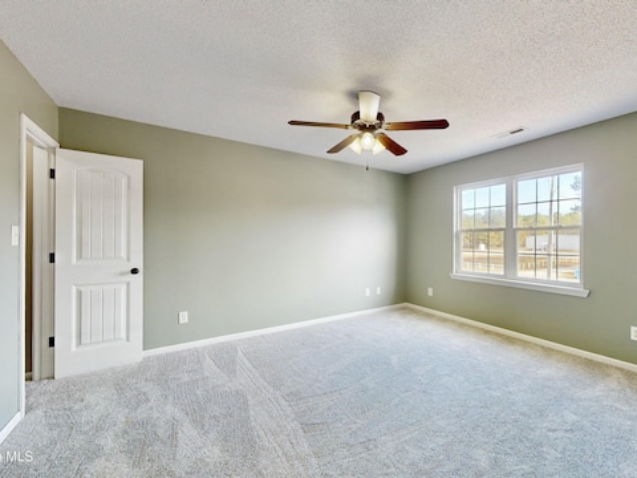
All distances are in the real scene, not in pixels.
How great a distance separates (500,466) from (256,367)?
218 cm

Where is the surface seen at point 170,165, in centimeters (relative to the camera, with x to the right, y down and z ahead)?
(-160, -82, 363)

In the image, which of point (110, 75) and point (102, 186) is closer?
point (110, 75)

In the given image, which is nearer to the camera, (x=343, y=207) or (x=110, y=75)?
(x=110, y=75)

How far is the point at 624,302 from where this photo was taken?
2604 millimetres

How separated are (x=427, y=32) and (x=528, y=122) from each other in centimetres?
190

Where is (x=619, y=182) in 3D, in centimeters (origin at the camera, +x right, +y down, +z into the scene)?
(296, -55, 264)

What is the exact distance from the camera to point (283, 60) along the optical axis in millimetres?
2161

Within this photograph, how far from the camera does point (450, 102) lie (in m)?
2.59

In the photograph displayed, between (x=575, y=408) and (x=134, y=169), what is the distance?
436 centimetres

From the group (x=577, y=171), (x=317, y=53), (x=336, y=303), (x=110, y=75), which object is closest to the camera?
(x=317, y=53)

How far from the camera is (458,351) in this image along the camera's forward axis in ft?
10.5

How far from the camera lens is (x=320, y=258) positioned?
4568 mm

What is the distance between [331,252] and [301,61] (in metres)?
2.92

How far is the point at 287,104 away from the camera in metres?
2.83

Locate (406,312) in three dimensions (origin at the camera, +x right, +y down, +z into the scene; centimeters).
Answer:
(151, 123, 494)

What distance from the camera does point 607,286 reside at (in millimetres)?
2731

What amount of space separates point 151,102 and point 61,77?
1.94 feet

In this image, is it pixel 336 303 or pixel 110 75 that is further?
pixel 336 303

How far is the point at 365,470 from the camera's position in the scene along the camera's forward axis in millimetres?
1638

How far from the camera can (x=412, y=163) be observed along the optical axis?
4664 mm

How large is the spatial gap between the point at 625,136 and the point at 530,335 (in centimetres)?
235

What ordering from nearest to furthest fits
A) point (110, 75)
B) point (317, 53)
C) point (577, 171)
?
point (317, 53) < point (110, 75) < point (577, 171)
